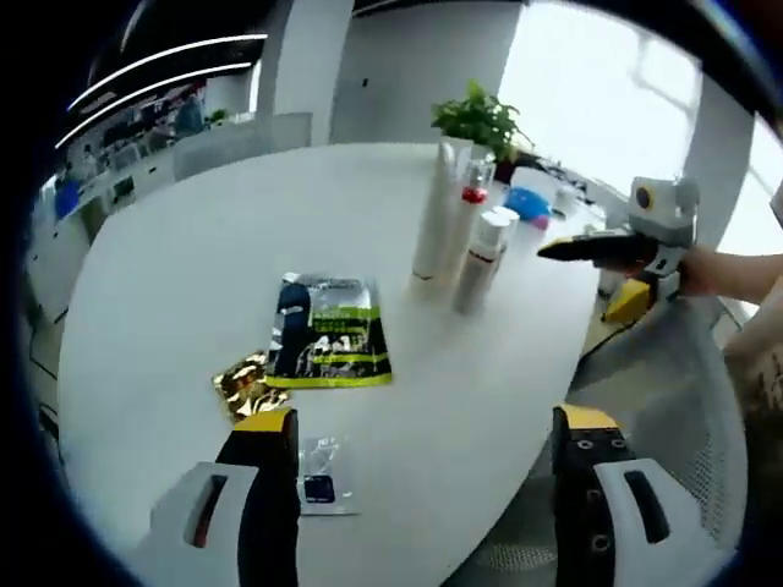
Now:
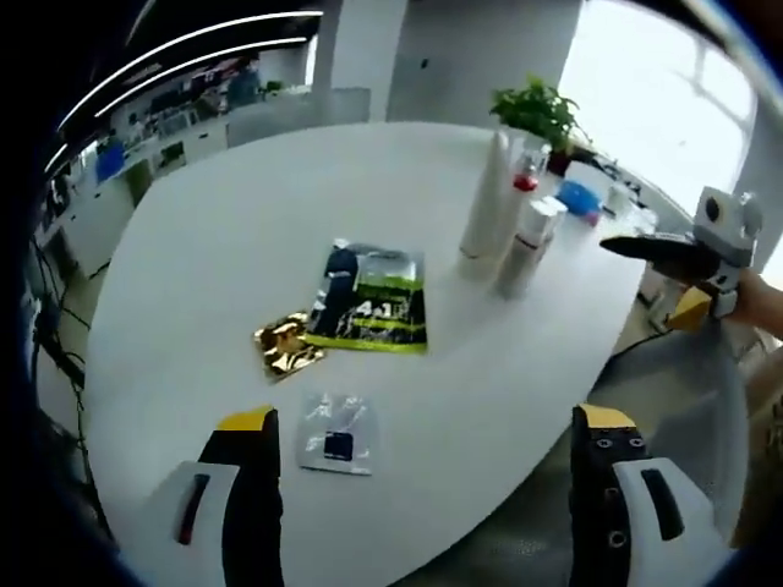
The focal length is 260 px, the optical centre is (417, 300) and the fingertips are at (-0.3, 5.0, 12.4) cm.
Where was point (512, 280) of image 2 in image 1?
[468, 297]
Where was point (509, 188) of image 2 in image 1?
[458, 202]
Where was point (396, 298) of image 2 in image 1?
[353, 329]
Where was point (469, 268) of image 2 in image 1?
[423, 290]
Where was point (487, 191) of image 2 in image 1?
[435, 208]
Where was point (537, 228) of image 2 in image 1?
[491, 240]
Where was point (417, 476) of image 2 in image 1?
[406, 508]
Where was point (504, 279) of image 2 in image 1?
[461, 297]
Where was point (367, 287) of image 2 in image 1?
[323, 321]
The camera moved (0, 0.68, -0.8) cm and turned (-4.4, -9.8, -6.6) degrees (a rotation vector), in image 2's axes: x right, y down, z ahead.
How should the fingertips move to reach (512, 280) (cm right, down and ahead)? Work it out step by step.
Same point in image 1: (468, 297)
Lens distortion: small
Without the rotation = (468, 297) rotated by (4.4, 9.8, 6.6) degrees = (518, 285)
Disparity in x = 518 - 512 = 6 px, too small to triangulate
Depth ≈ 28.6 cm
Right of the camera ≈ 11.0 cm
Down from the camera ≈ -2.3 cm
From the fingertips = (right, down, depth) - fingertips = (11.0, -2.3, 28.6) - (-0.3, 5.0, 12.4) = (11.3, -7.3, 16.2) cm
Between the fingers? no
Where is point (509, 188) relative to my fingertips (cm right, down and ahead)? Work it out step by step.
Same point in image 1: (458, 202)
Lens distortion: too large to triangulate
Depth ≈ 24.7 cm
Right of the camera ≈ 9.9 cm
Down from the camera ≈ -12.0 cm
From the fingertips = (right, down, depth) - fingertips = (9.9, -12.0, 24.7) - (-0.3, 5.0, 12.4) = (10.2, -17.0, 12.3) cm
Between the fingers? no
